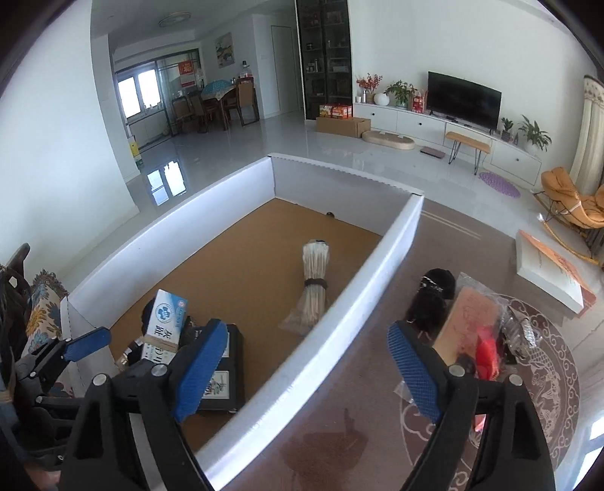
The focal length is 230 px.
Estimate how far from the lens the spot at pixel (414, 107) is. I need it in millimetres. Roughly 2026 mm.
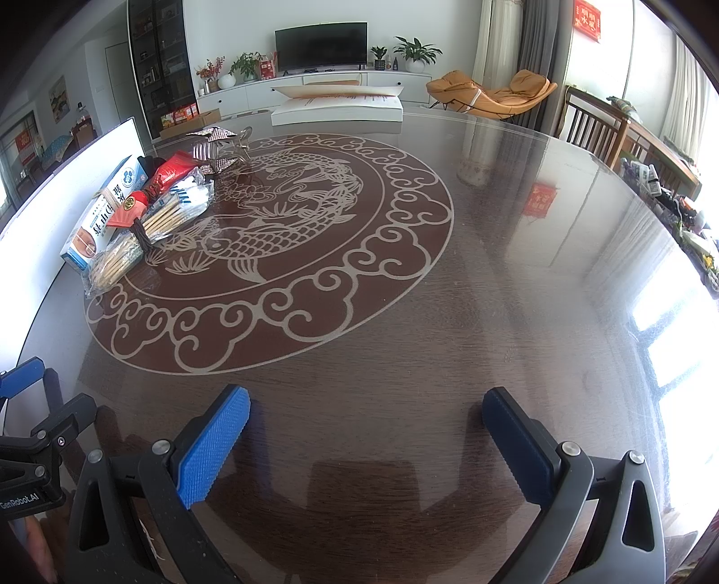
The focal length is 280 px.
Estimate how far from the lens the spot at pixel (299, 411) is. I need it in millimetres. Roughly 109 mm.
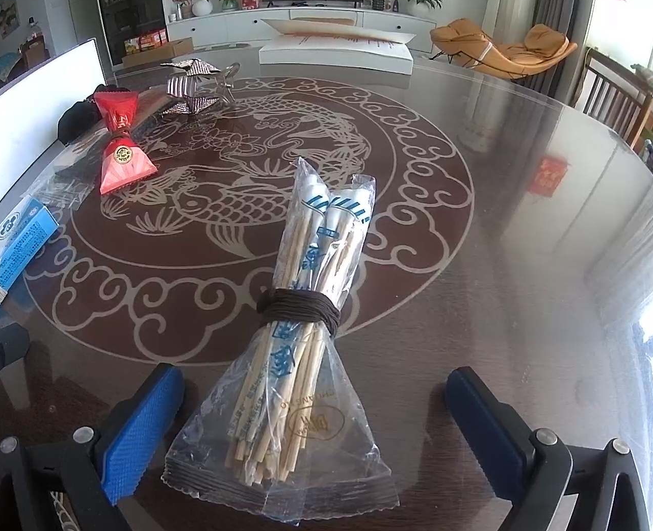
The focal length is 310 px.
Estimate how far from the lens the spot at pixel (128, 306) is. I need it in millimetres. Roughly 126 mm.
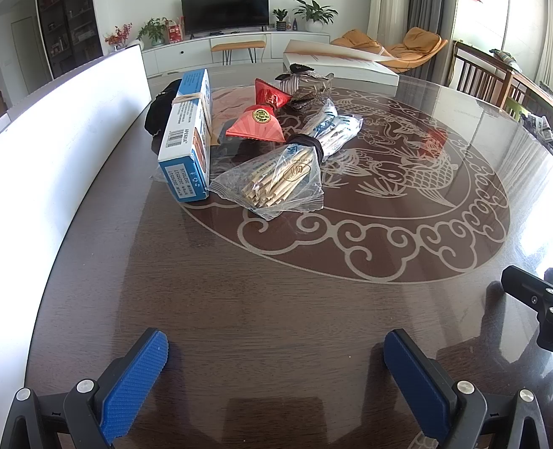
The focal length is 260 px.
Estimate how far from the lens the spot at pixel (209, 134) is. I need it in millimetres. Roughly 202 mm.
